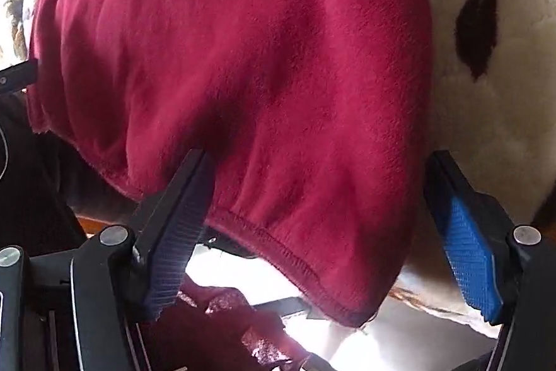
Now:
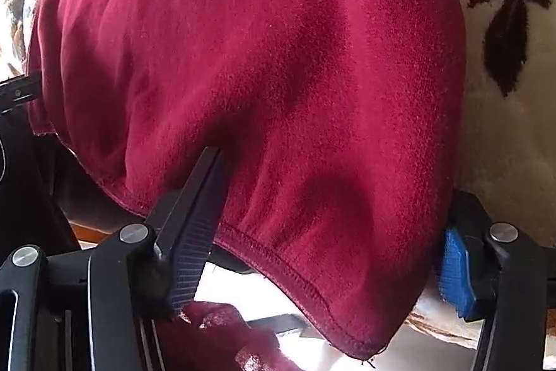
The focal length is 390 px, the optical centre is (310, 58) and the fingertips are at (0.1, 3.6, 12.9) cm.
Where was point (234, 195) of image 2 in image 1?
[228, 180]
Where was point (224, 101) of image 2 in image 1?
[215, 91]
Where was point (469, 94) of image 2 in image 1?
[442, 79]
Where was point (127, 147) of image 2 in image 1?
[127, 139]
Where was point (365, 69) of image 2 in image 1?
[342, 58]
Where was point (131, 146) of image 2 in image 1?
[131, 137]
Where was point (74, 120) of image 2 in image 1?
[75, 116]
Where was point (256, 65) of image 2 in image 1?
[243, 57]
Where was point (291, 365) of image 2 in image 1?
[296, 345]
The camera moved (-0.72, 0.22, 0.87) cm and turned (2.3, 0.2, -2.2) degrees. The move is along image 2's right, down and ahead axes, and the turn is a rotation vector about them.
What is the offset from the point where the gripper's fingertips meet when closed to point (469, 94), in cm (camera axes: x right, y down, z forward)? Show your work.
Same point in image 1: (442, 79)
Lens distortion: too large to triangulate
Depth ≈ 11.4 cm
Right of the camera ≈ 5.0 cm
Down from the camera ≈ 1.1 cm
From the fingertips = (right, down, depth) − fingertips = (5.0, 1.1, 11.4) − (0.1, 3.6, 12.9) = (4.9, -2.5, -1.5) cm
Between the fingers? no
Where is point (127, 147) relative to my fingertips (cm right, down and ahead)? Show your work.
Same point in image 1: (127, 139)
Lens distortion: too large to triangulate
Depth ≈ 16.8 cm
Right of the camera ≈ -8.8 cm
Down from the camera ≈ 4.2 cm
From the fingertips = (right, down, depth) − fingertips = (-8.8, 4.2, 16.8) − (0.1, 3.6, 12.9) = (-8.9, 0.6, 3.9) cm
Between the fingers? no
